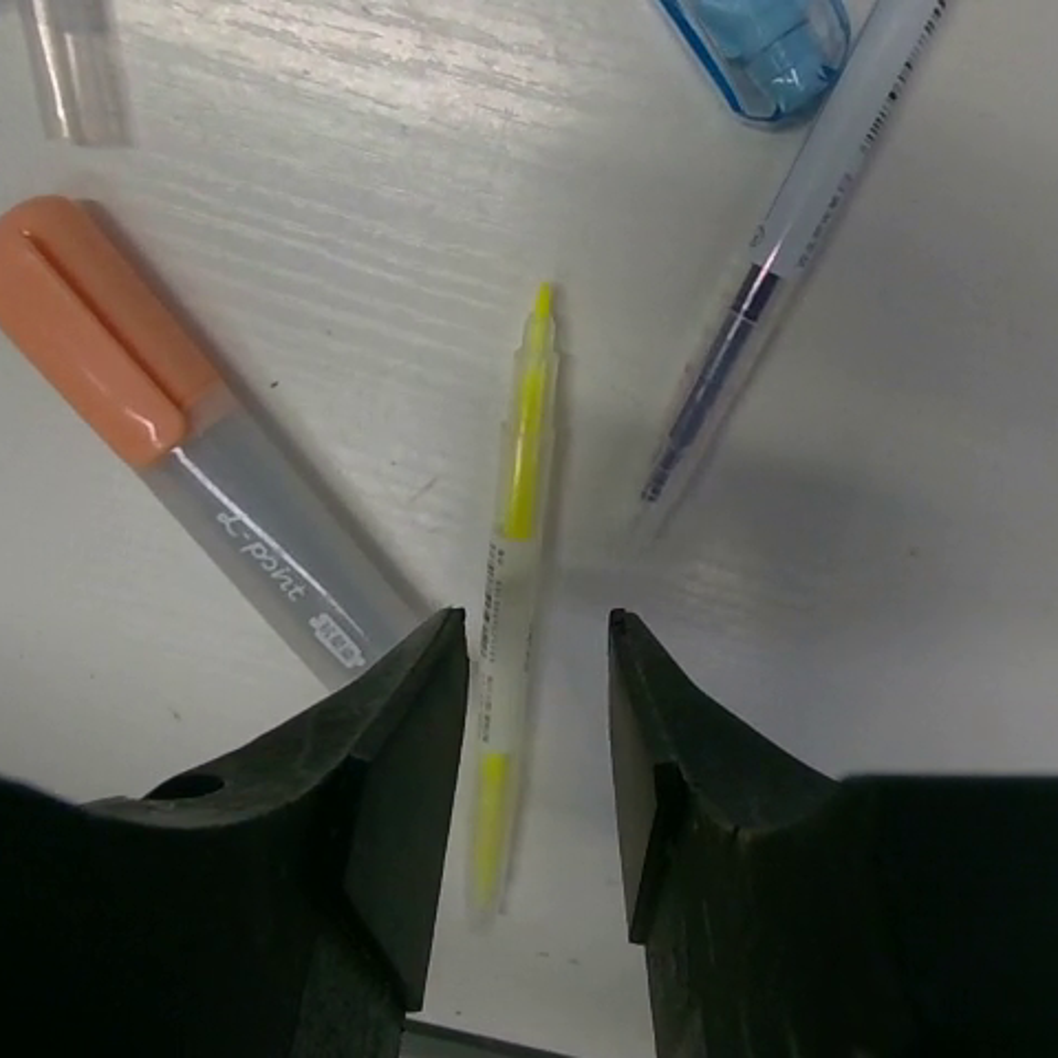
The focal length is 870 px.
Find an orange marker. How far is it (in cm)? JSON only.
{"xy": [47, 274], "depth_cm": 14.1}
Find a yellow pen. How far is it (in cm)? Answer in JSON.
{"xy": [527, 439], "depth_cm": 15.8}
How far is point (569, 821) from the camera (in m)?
0.195
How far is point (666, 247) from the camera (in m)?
0.147
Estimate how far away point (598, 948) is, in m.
0.209
